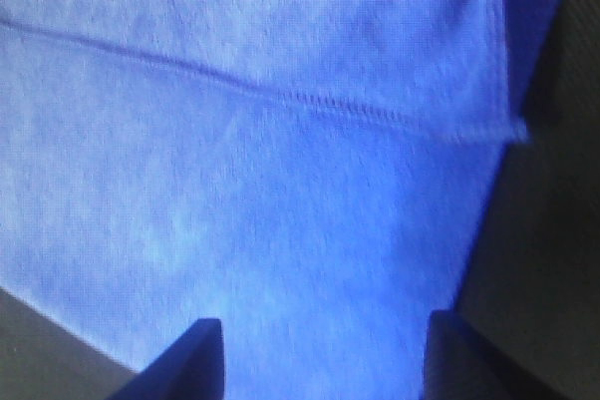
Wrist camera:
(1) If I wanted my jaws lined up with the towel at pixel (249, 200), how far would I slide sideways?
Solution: Left by 28 millimeters
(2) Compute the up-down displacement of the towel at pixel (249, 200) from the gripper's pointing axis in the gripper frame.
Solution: Up by 5 millimeters
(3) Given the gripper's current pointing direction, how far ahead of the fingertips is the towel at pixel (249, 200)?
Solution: 101 millimeters
